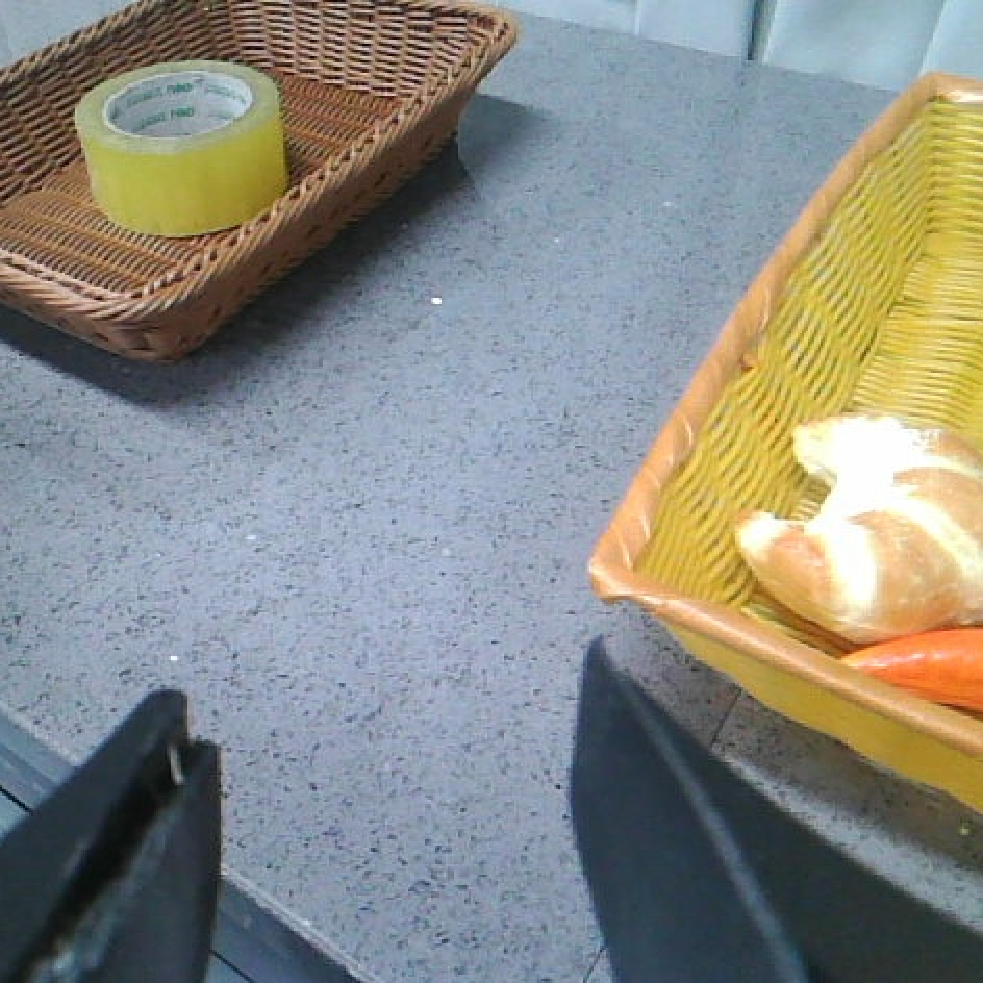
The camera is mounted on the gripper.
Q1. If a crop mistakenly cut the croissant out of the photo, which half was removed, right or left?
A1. right

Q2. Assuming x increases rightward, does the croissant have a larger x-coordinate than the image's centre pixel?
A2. yes

